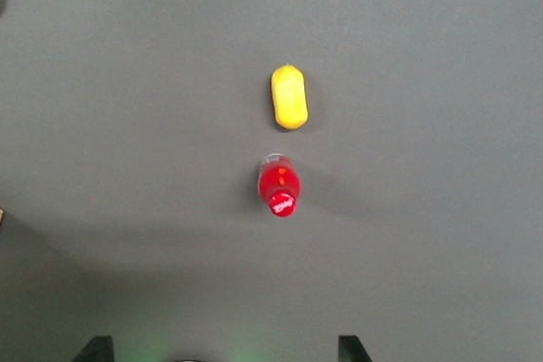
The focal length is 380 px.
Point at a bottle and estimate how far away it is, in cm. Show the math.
Location: (278, 181)
Edge pixels: (258, 184), (299, 186)
Size in the image = √((299 - 258)² + (186 - 184)²) = 41 px
True size ≈ 4.9 cm
Distance from the camera = focal length × true size / size in the image = 380 × 4.9 / 41 = 45.4 cm
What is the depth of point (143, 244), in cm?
60.5
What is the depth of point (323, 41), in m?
0.514
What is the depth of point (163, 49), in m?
0.520
